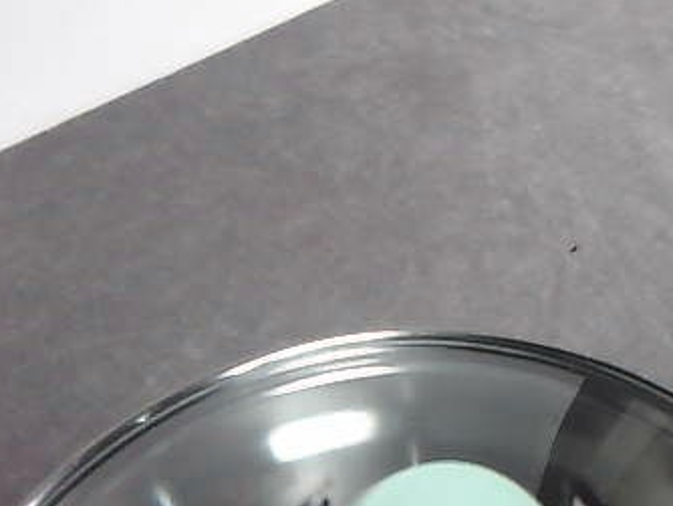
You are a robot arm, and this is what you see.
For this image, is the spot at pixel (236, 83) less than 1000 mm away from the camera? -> yes
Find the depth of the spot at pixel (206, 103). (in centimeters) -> Its depth is about 57.0 cm.
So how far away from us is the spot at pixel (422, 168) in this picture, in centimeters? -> The spot at pixel (422, 168) sits about 51.1 cm away.
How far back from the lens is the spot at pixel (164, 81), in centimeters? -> 59.1 cm from the camera.
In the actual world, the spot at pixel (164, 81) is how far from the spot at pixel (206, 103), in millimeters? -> About 39 mm.
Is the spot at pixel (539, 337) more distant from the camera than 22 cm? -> yes
